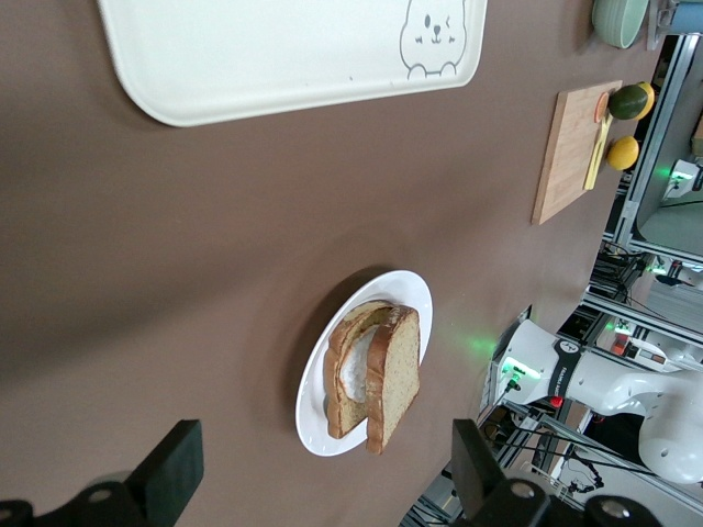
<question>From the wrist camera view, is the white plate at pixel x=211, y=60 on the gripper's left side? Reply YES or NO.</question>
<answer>YES</answer>
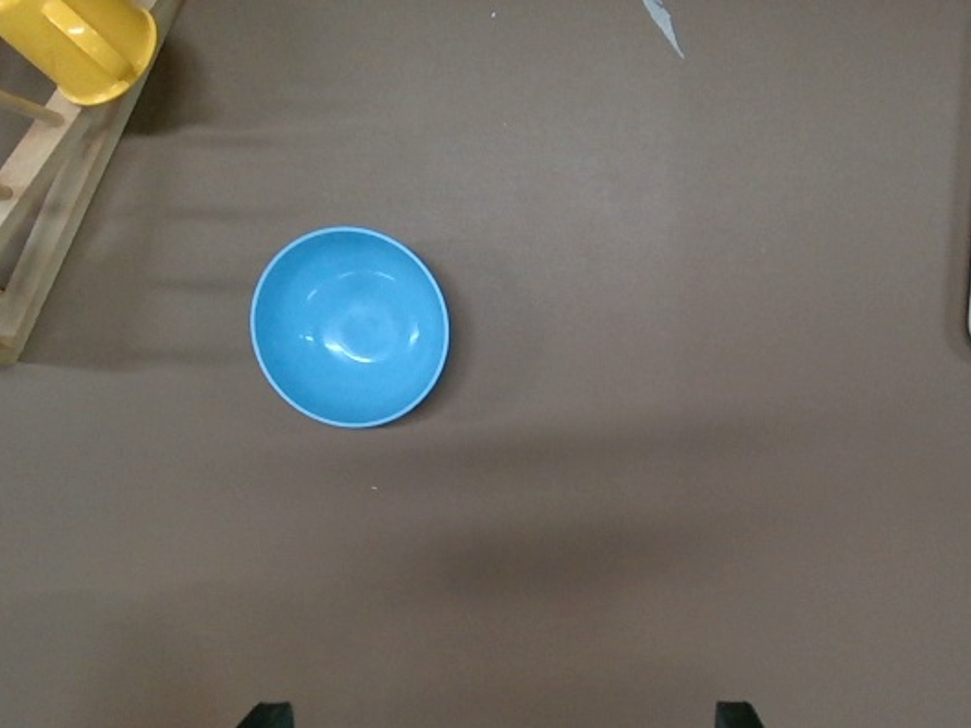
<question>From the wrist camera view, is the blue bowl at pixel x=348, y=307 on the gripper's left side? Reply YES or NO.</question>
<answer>YES</answer>
